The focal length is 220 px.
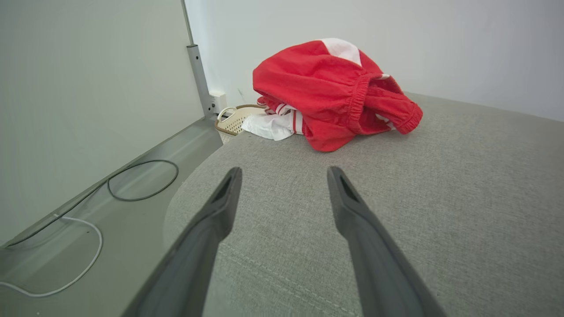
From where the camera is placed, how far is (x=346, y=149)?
0.27 metres

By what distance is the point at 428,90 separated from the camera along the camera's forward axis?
53.5 cm

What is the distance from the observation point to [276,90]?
26.2cm

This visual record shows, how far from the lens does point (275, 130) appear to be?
0.30m

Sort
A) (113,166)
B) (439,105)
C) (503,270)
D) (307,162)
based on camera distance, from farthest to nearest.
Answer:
(113,166) > (439,105) > (307,162) > (503,270)

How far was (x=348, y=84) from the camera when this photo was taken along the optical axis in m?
0.24

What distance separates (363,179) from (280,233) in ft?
0.34

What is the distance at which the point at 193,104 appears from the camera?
0.83 meters

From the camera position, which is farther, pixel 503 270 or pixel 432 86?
pixel 432 86

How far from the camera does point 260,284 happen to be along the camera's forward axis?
17.8cm

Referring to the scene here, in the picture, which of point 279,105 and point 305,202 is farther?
point 279,105

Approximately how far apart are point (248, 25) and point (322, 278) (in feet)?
2.49

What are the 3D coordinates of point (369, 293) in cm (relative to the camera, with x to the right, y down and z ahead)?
(2.6, 4.1, 6.2)

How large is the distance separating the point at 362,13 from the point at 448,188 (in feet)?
1.68

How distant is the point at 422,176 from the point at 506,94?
1.532 feet

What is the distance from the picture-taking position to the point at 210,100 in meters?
0.89

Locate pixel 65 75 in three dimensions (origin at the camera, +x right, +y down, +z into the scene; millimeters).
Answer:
(-523, -191, 493)

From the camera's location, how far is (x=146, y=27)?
2.054 ft

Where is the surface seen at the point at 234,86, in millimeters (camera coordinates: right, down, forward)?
(-180, -266, 852)

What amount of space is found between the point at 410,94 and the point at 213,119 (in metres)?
0.75

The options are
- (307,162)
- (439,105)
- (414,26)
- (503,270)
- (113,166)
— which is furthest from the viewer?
(113,166)

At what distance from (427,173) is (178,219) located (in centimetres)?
27.7

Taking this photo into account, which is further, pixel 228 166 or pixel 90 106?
pixel 90 106
